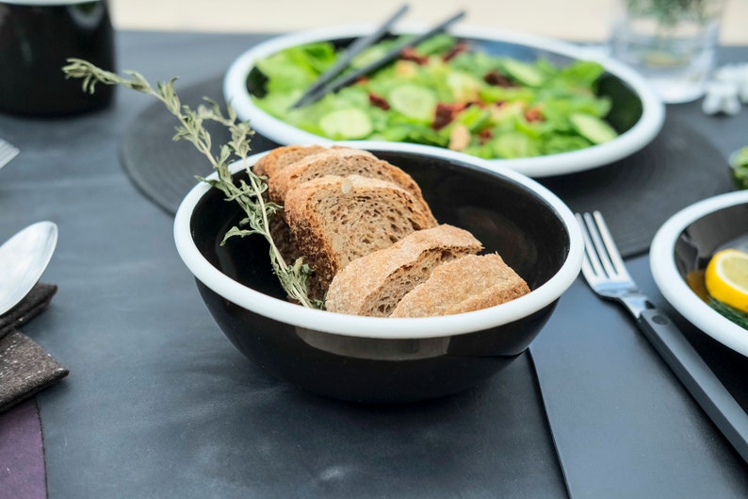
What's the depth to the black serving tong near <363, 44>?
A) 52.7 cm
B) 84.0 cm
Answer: B
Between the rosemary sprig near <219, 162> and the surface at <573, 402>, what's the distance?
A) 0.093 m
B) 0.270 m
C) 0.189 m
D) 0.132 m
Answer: C
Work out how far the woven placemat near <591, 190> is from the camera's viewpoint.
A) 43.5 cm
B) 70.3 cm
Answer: B
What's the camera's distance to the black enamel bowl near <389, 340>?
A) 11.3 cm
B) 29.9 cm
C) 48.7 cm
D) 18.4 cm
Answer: C
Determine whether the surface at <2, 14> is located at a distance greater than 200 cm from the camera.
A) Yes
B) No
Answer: B
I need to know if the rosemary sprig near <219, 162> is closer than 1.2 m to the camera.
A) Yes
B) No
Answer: A
